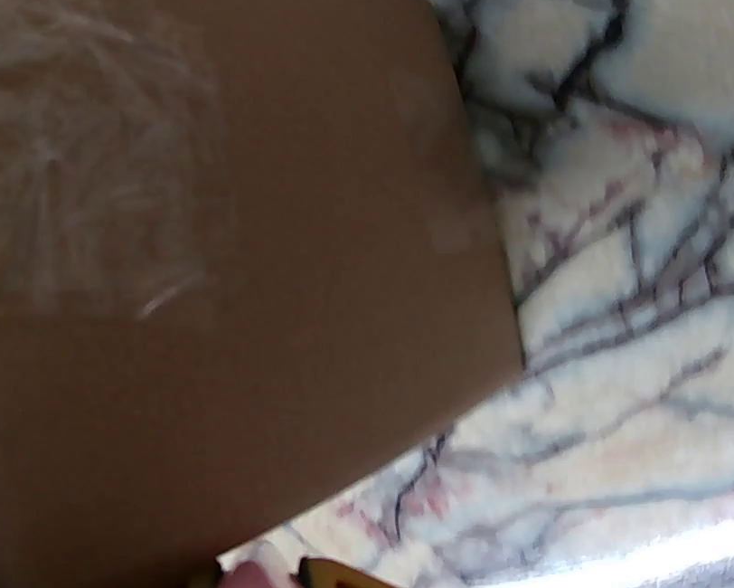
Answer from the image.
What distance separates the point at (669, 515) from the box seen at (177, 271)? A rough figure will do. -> about 17 cm
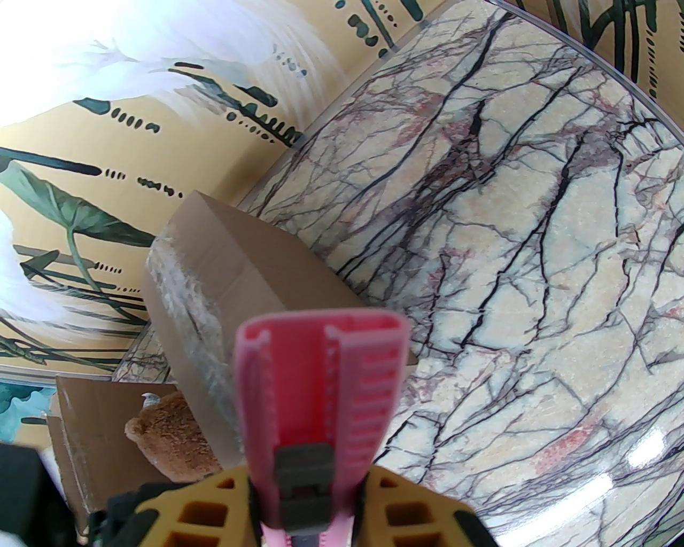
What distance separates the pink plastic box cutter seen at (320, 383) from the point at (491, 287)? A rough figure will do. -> about 29 cm
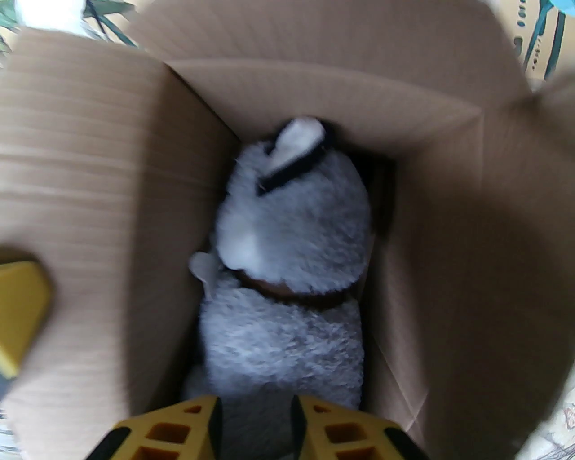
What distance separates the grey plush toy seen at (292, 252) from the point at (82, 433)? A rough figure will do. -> about 15 cm
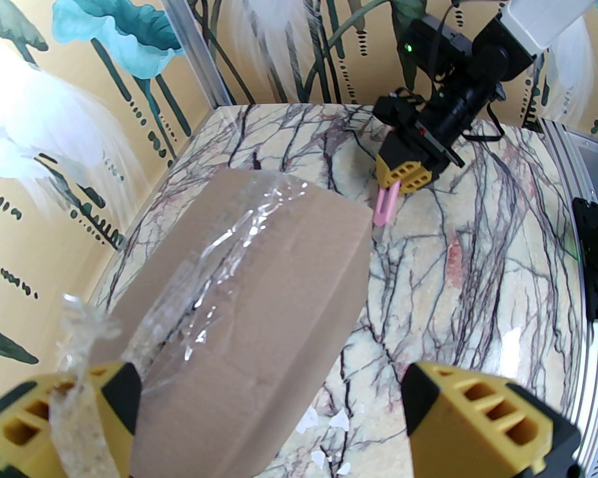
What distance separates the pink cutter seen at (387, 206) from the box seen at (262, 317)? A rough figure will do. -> about 25 cm
